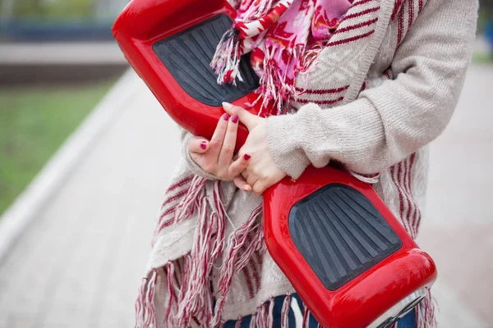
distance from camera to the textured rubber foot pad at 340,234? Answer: 0.996 m
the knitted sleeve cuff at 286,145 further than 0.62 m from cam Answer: Yes
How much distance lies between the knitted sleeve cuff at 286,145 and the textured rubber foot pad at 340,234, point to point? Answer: 0.138 m
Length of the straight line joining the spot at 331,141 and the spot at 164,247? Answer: 0.317 m
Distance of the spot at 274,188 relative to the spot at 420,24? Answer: 0.293 m
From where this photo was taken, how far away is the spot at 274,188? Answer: 1.020 m
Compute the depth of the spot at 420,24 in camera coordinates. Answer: 0.999 m
